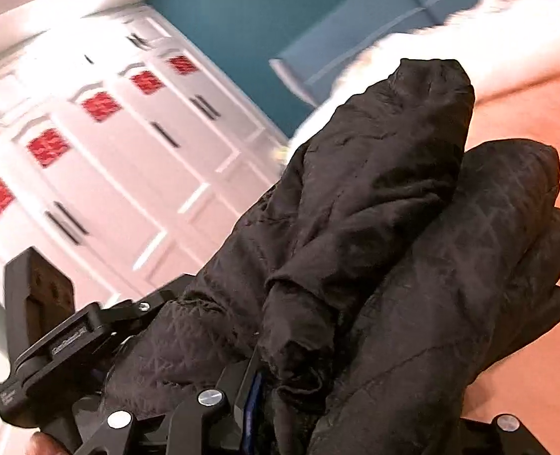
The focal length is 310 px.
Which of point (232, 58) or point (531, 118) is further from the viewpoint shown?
point (232, 58)

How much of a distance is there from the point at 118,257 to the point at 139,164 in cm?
51.5

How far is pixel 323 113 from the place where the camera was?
112.3 cm

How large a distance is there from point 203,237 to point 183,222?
0.14 meters

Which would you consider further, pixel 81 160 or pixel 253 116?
pixel 253 116

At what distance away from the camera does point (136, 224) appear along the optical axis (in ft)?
4.57

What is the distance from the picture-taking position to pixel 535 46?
0.49 metres

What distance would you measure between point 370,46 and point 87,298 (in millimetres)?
1913

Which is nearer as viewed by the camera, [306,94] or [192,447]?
[192,447]

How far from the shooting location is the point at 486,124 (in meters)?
0.59

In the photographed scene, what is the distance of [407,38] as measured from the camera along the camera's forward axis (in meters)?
1.12

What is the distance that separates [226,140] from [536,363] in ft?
6.62

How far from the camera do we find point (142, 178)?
1.49 m

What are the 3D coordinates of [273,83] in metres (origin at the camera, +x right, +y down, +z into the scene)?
(-0.064, -1.040, 2.050)

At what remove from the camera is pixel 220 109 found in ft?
6.71

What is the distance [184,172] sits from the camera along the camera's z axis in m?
1.69

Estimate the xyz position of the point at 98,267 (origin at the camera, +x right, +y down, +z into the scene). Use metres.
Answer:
(-0.815, 0.154, 1.197)
